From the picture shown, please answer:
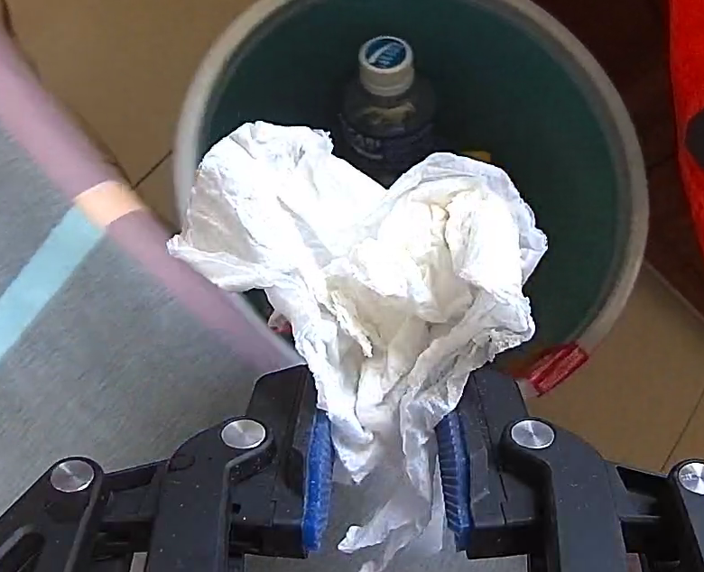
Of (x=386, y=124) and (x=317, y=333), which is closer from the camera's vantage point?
(x=317, y=333)

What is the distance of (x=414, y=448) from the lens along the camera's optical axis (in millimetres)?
101

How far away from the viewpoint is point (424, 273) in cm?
10.6

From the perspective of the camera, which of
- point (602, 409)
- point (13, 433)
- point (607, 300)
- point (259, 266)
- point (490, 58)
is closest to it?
point (259, 266)

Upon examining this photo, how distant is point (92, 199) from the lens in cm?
16.9

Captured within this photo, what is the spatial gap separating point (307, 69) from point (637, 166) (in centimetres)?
19.4

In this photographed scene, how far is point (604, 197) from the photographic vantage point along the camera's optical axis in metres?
0.279

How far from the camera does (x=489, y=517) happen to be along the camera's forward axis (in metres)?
0.071

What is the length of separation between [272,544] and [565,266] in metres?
0.278

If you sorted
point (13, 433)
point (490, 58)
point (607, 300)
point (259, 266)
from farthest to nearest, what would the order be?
point (490, 58)
point (607, 300)
point (13, 433)
point (259, 266)

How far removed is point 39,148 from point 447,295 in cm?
15.2

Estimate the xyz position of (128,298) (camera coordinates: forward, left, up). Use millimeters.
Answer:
(165, 70, -6)

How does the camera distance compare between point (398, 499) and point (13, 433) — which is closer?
point (398, 499)

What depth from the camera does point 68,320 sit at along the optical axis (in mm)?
162

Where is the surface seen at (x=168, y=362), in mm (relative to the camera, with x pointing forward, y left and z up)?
(164, 56, -25)

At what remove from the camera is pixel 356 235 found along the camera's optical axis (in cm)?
11.0

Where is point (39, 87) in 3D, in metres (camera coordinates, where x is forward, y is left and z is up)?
(0.186, 0.127, 0.073)

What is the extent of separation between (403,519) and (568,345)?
0.510ft

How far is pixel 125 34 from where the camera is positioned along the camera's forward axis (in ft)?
2.256

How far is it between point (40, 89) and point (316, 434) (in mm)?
182

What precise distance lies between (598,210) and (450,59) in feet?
0.424

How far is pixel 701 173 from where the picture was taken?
146 millimetres

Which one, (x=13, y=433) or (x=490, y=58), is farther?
(x=490, y=58)
